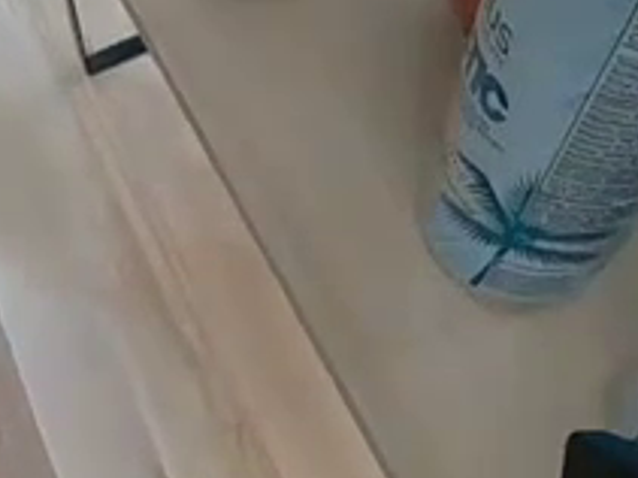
**Question:** What distance is point <421, 294> from the camera at?
[1] 5 inches [2] 11 inches
**Answer:** [2]

**Question:** What distance is point <207, 131> from the camera at?
[1] 12 inches [2] 6 inches
**Answer:** [1]

**Question:** What distance is point <394, 437> from the camera at?
[1] 6 inches [2] 3 inches [3] 19 inches [4] 11 inches
**Answer:** [4]

**Question:** What distance is point <618, 231> from the camera at?
[1] 6 inches [2] 10 inches
**Answer:** [2]

**Question:** What distance is point <192, 346> from the camera at?
[1] 9 inches [2] 31 inches [3] 17 inches [4] 5 inches
**Answer:** [3]

